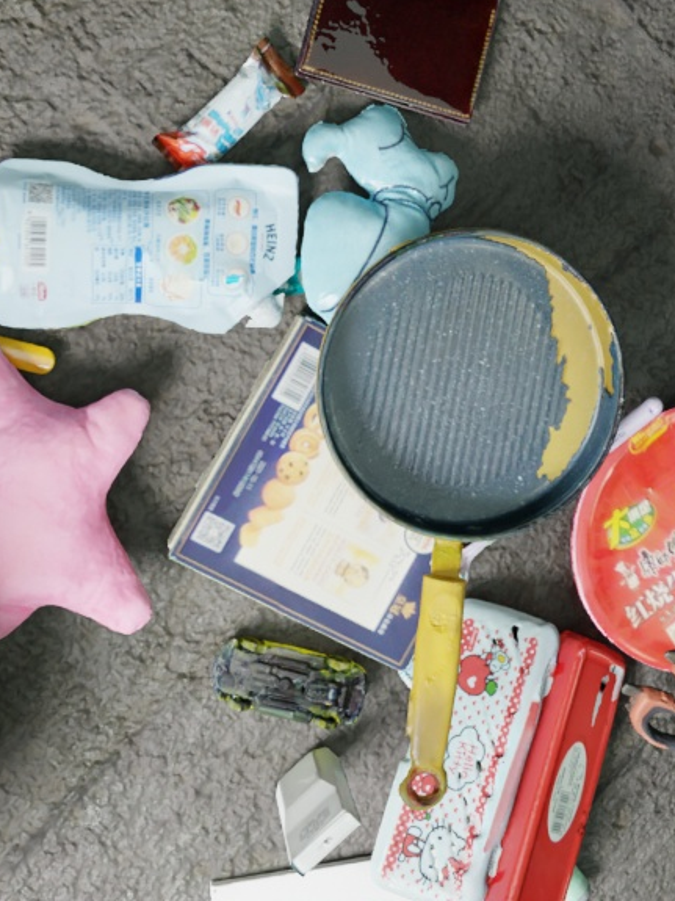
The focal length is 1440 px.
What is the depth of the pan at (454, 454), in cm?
90.0
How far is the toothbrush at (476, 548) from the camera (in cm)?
96.3
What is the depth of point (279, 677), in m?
0.959
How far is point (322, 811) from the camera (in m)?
0.926
